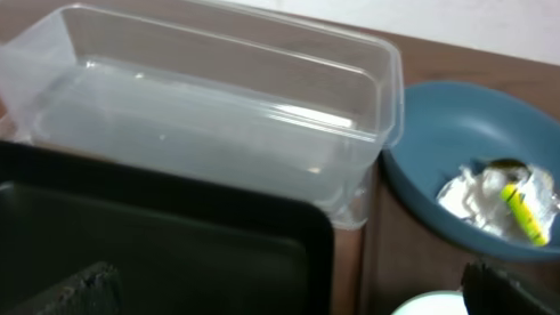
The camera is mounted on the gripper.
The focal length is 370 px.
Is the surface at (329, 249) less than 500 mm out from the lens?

Yes.

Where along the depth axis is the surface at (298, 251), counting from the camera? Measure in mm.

284 mm.

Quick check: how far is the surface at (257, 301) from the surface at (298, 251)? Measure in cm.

4.9 cm.

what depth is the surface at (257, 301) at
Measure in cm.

25.6 cm.

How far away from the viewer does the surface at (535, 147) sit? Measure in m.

0.365 m.

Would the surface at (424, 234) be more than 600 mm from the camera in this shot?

No.

